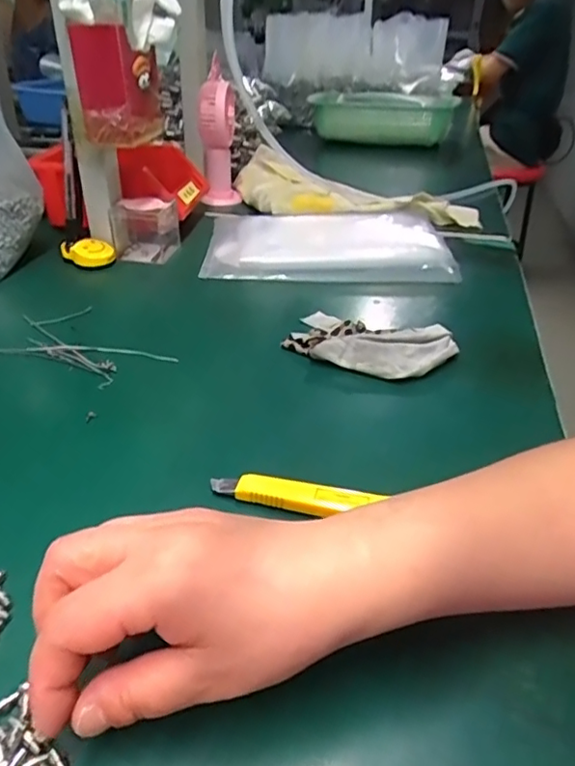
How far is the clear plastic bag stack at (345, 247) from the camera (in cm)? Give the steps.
Edges: (203, 259), (455, 259)
Actual span ≈ 27.9 cm
Span in the image = 455 − 203 = 252 px
Focal length ≈ 580 px
Depth = focal length × actual span ÷ span in the image = 580 × 27.9 ÷ 252 = 64.2 cm
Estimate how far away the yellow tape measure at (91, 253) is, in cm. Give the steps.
Edges: (62, 258), (114, 249)
Actual span ≈ 5.6 cm
Span in the image = √((114 − 62)² + (258 − 249)²) = 53 px
Depth = focal length × actual span ÷ span in the image = 580 × 5.6 ÷ 53 = 61.3 cm
